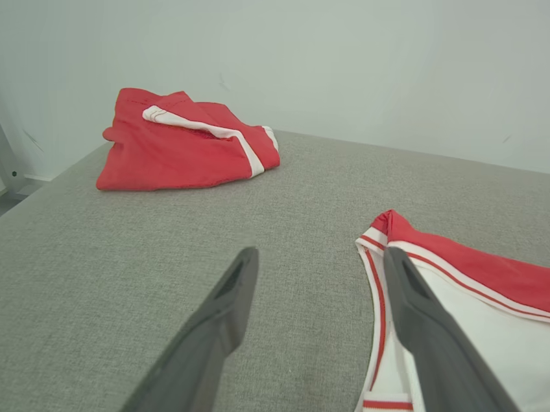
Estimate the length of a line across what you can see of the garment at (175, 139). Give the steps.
Physical size: about 17.5 cm
Opposite edges: (105, 138), (276, 142)
Size in the image = sqrt((276 - 105)^2 + (142 - 138)^2) = 171 px
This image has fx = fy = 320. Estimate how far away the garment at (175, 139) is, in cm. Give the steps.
Distance = focal length * physical size / size in the image = 320 * 17.5 / 171 = 32.7 cm
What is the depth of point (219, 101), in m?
0.618
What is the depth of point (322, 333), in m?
0.201
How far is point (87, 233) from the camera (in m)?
0.249
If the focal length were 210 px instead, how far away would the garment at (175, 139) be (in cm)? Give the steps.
Distance = focal length * physical size / size in the image = 210 * 17.5 / 171 = 21.5 cm
